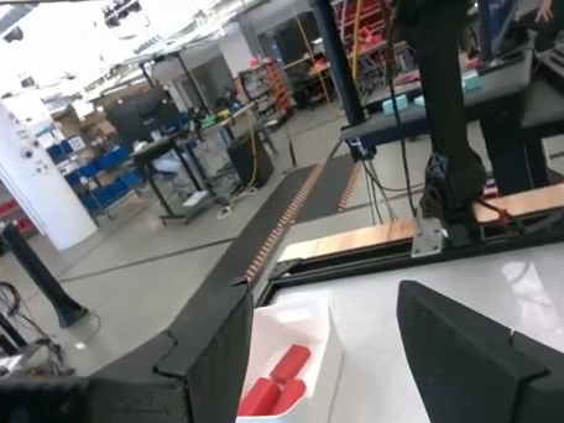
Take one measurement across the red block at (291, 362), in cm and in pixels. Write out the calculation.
Physical span ≈ 6.3 cm
Endpoints: (277, 381), (304, 347)
Span in the image = √((304 − 277)² + (381 − 347)²) = 43 px
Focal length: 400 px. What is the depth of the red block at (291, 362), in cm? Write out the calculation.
Distance from the camera = focal length × physical span ÷ span in the image = 400 × 6.3 ÷ 43 = 58.6 cm
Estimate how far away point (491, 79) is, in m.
0.950
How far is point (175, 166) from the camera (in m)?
4.959
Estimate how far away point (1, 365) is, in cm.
288.5
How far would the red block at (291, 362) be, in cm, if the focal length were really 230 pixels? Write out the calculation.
Distance from the camera = focal length × physical span ÷ span in the image = 230 × 6.3 ÷ 43 = 33.7 cm
